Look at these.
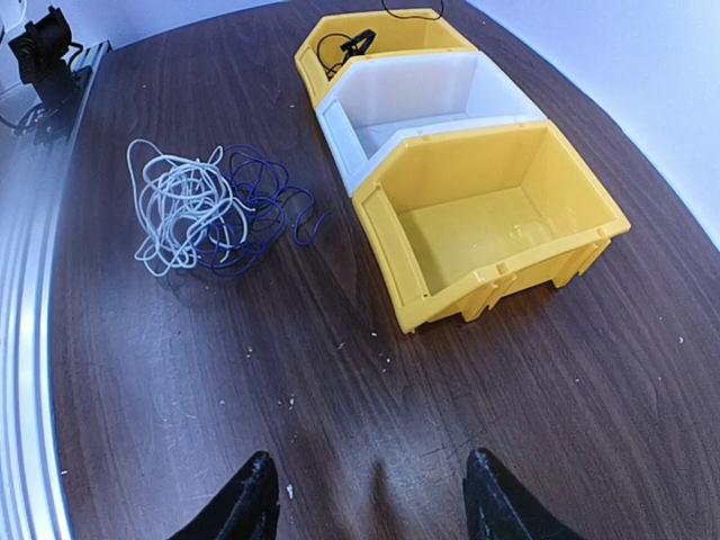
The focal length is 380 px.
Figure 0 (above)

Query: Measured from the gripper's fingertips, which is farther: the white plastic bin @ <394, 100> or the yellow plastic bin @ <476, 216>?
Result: the white plastic bin
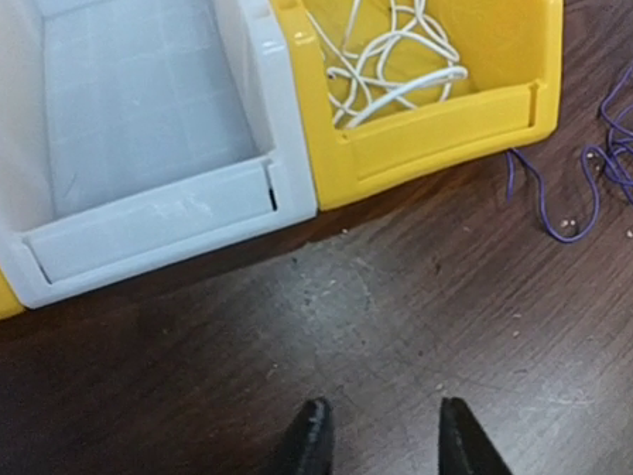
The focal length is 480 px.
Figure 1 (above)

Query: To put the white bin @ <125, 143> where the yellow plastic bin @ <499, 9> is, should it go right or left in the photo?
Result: right
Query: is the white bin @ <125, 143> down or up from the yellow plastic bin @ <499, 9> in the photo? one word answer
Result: down
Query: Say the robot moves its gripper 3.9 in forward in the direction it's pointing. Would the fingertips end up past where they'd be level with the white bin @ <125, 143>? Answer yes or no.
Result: no
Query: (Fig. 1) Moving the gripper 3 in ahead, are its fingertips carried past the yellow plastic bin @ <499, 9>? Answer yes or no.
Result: no
